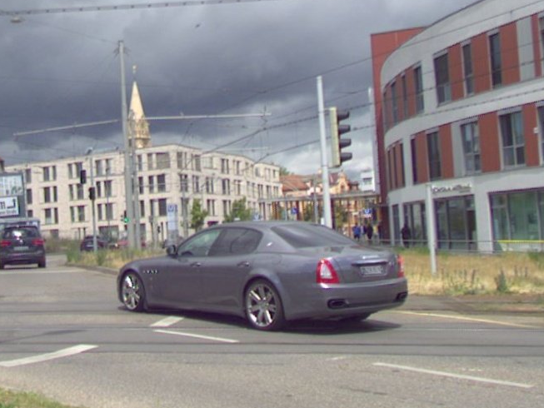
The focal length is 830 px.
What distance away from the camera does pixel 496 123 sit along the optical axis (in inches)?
1754

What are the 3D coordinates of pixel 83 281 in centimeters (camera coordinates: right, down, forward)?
(-558, 227, 2424)

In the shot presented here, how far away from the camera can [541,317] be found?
1373 cm

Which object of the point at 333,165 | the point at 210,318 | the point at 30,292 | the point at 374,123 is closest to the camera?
the point at 210,318

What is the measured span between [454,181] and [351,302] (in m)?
39.0

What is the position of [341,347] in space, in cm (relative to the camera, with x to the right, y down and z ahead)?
(76, 164, 1024)

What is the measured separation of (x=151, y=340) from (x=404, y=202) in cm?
4557

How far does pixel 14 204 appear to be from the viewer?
233ft

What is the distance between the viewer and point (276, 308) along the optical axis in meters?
10.9

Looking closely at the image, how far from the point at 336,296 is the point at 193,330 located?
249 centimetres

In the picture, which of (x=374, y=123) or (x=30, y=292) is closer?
(x=30, y=292)

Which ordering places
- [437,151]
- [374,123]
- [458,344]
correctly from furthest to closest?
[374,123]
[437,151]
[458,344]

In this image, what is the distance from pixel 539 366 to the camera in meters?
9.24

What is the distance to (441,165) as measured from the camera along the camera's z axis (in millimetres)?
49197

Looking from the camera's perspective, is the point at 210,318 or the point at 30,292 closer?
the point at 210,318

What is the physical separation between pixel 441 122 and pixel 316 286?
3968 centimetres

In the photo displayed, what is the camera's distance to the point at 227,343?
10.6 metres

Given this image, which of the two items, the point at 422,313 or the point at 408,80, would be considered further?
the point at 408,80

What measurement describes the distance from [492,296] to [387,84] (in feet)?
140

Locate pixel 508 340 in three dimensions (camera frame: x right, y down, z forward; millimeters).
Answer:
(2758, 1606, 10943)

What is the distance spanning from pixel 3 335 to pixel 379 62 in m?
60.1

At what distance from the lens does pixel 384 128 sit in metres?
64.0

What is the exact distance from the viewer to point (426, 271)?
10.6 metres
